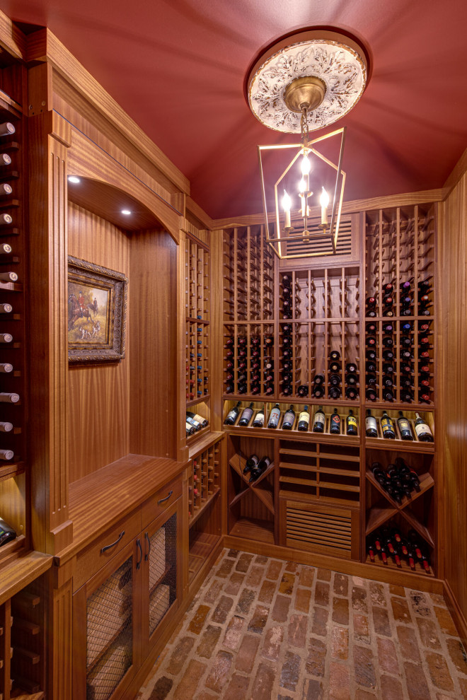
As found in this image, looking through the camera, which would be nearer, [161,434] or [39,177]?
[39,177]

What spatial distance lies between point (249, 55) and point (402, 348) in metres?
2.12

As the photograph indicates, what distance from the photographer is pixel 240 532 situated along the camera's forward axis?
2.91 meters

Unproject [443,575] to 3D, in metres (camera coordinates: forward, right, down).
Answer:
(2.39, 1.54, 1.66)

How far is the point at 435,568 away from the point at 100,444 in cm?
259

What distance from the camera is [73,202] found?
1727 mm

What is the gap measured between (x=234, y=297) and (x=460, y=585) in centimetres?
260

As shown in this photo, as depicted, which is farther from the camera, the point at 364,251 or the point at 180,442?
the point at 364,251

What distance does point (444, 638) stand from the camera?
1982 mm

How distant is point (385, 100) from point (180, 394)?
6.22ft

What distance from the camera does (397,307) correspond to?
2.51 m

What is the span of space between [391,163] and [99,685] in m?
3.10

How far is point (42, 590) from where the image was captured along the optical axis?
118 centimetres

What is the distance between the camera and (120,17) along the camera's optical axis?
1118 millimetres

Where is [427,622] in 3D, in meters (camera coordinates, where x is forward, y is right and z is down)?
(2.10, 1.25, 1.76)

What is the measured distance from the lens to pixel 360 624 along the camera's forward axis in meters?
2.07

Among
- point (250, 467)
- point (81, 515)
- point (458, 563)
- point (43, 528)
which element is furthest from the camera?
point (250, 467)

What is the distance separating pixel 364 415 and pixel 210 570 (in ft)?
5.66

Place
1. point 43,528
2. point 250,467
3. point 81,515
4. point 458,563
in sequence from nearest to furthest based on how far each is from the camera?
point 43,528 → point 81,515 → point 458,563 → point 250,467

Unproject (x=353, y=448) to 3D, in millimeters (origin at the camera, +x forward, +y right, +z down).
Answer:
(2711, 1000, 823)

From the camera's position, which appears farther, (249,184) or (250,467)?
(250,467)

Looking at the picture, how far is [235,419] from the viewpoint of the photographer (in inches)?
116

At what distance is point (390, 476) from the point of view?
2.61 meters
